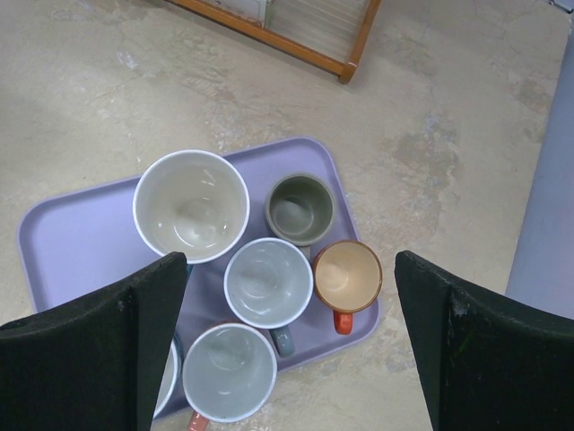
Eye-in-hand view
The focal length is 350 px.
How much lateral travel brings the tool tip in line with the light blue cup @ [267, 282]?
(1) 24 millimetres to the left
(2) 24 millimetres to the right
1

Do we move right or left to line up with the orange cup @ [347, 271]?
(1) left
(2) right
2

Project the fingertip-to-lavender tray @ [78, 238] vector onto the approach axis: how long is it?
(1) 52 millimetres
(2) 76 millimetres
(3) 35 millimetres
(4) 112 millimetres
4

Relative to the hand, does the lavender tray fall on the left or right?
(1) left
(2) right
1

